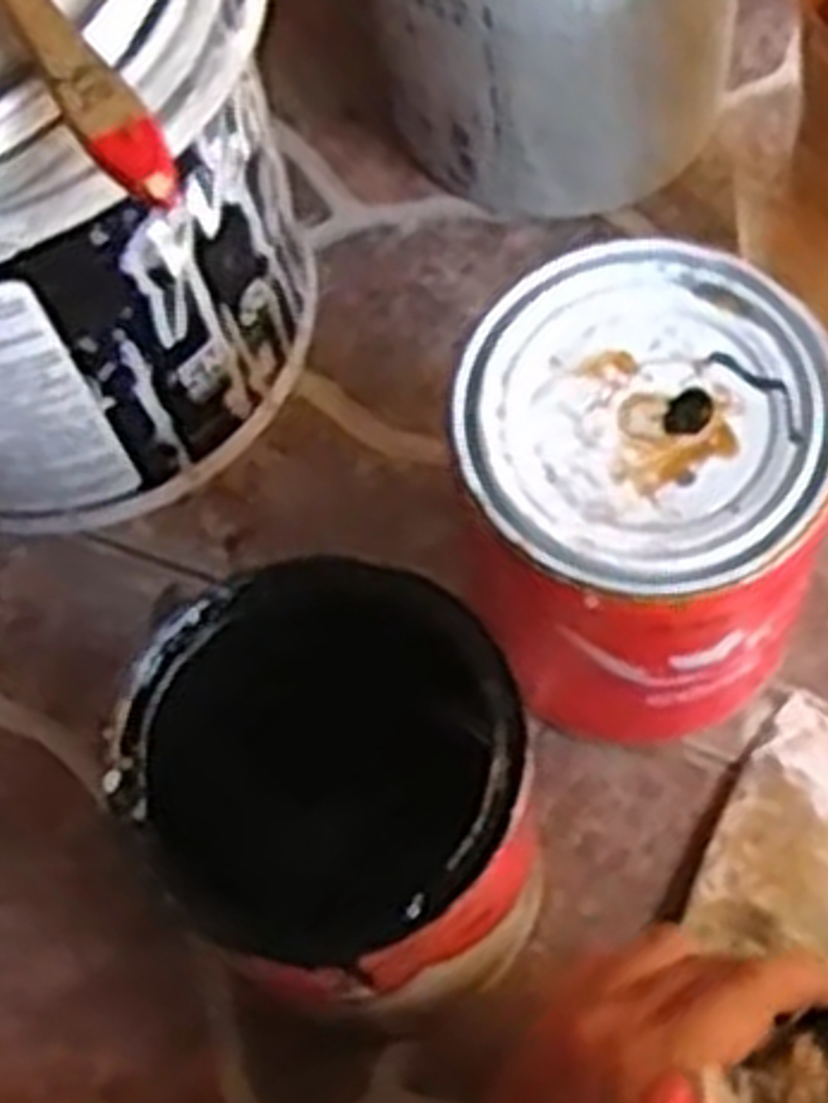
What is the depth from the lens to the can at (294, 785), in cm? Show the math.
Edges: (320, 554), (323, 1016)
Actual size across the view: about 12.5 cm
Apparent size = sqrt((323 - 320)^2 + (1016 - 554)^2) = 462 px
Focal length: about 1720 px
Distance = focal length * actual size / apparent size = 1720 * 12.5 / 462 = 46.5 cm
